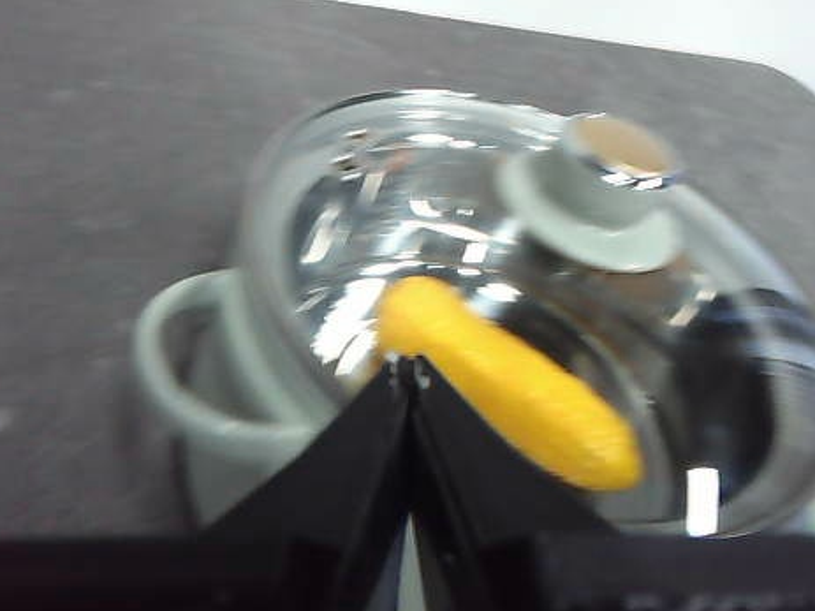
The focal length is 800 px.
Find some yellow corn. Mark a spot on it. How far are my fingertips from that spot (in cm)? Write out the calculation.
Where the fingertips would meet: at (406, 382), depth ~ 13.3 cm
Yellow corn: at (509, 384), depth ~ 33.1 cm
Forward = object depth - fingertip depth = 33.1 - 13.3 = 19.8 cm
Right of the fingertips ~ 4.2 cm
Down from the fingertips ~ 4.1 cm
Straight-line distance = sqrt(forward**2 + right**2 + down**2) = sqrt(19.8**2 + 4.2**2 + 4.1**2) = 20.7 cm
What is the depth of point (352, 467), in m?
0.093
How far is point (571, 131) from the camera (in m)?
0.280
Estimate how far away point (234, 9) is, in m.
0.722
